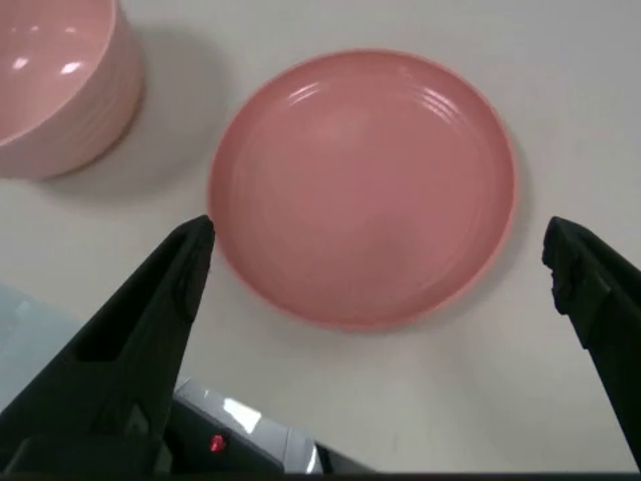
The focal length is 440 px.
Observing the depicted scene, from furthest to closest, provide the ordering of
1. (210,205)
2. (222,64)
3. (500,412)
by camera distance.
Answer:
1. (222,64)
2. (210,205)
3. (500,412)

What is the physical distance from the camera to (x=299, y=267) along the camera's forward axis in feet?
0.824

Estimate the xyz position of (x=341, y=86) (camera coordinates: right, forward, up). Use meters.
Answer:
(0.013, 0.267, 0.094)

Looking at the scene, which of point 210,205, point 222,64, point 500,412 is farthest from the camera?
point 222,64

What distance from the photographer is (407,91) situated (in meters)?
0.257

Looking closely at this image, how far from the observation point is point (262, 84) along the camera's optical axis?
11.69 inches

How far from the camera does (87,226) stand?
28.5 centimetres

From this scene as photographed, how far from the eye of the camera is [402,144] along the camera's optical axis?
25.9 centimetres

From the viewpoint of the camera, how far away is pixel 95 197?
291 mm

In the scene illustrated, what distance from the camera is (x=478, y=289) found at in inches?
8.90

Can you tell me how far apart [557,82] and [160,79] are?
26.4 cm

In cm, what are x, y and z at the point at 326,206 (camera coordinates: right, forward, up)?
(0.4, 26.2, 2.0)

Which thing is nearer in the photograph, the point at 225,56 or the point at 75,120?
the point at 75,120

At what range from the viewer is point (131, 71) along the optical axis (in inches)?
10.51

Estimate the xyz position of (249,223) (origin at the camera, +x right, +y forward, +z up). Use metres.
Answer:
(-0.042, 0.261, 0.010)

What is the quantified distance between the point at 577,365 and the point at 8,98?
388mm

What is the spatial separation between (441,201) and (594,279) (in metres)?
0.152

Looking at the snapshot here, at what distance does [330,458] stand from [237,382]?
62 mm

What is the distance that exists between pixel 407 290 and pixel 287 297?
0.216 feet

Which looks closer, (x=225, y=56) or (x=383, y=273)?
(x=383, y=273)

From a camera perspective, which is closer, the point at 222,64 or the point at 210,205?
the point at 210,205

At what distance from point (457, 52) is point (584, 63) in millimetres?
78

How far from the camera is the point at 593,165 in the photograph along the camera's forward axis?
236 millimetres
